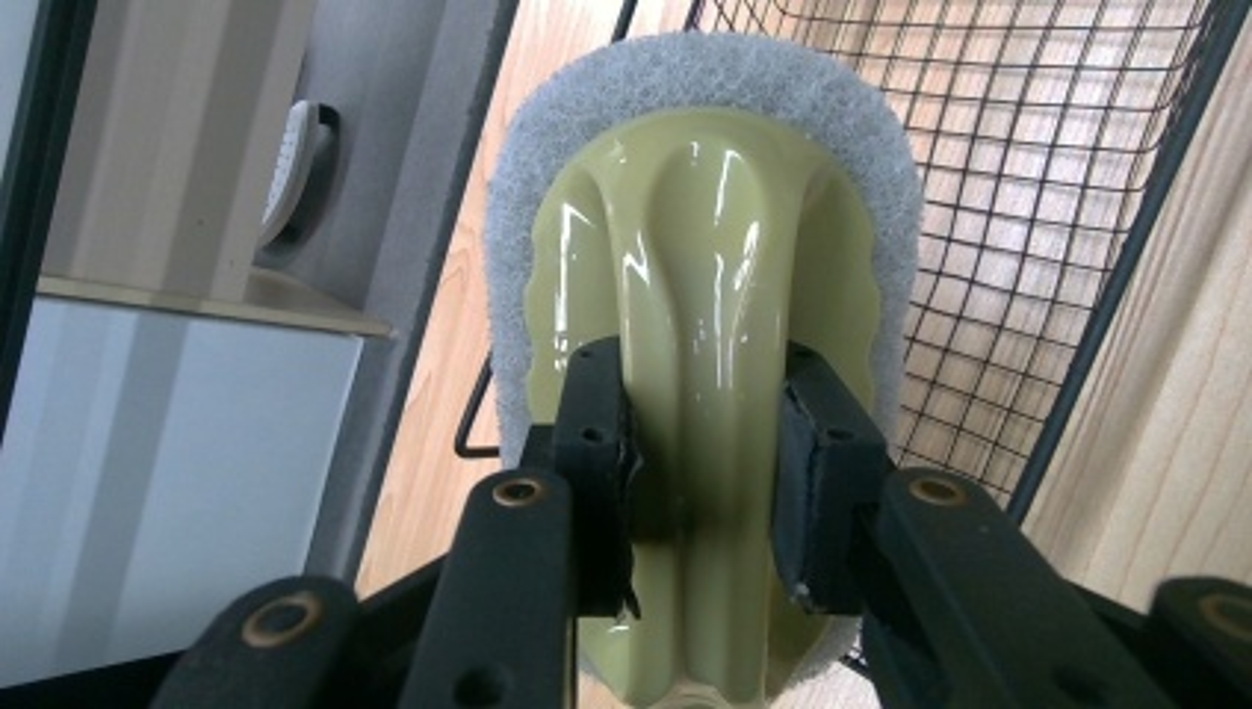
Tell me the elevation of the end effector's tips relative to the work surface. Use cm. 15.8 cm.
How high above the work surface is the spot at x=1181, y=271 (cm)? 0.0 cm.
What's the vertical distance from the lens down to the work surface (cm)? 25.5 cm.
